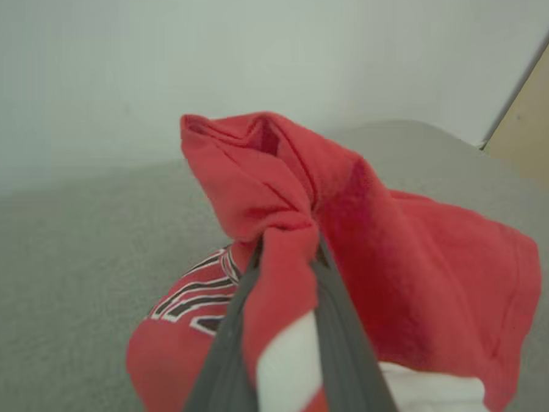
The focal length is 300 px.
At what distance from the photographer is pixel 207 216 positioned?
0.760 feet

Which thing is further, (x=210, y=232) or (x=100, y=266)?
(x=210, y=232)

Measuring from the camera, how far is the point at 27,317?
5.95 inches

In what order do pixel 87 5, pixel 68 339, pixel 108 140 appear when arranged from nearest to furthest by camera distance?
pixel 68 339 → pixel 87 5 → pixel 108 140

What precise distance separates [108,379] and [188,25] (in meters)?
0.404

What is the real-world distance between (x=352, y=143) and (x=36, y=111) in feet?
1.259

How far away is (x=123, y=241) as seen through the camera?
20.0 centimetres

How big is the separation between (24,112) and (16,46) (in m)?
0.071

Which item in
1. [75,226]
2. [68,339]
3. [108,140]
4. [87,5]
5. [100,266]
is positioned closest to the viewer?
[68,339]

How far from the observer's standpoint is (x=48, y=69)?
1.095 ft

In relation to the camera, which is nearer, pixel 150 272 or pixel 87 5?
pixel 150 272

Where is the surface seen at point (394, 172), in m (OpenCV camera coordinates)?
(0.138, -0.039, 0.333)

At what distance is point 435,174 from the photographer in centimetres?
34.4

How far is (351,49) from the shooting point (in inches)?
21.46

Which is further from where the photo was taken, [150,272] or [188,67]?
[188,67]

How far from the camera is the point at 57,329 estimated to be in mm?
149

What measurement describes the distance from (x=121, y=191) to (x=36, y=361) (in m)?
0.137

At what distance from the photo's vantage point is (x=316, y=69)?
0.534 meters

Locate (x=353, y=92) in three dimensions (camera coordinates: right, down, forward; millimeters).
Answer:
(165, -237, 612)

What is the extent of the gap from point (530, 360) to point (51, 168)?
0.537 meters

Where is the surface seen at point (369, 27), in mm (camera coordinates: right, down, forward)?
(172, -325, 530)

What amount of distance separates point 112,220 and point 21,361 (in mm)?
103

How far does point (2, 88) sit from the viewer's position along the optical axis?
0.320 m
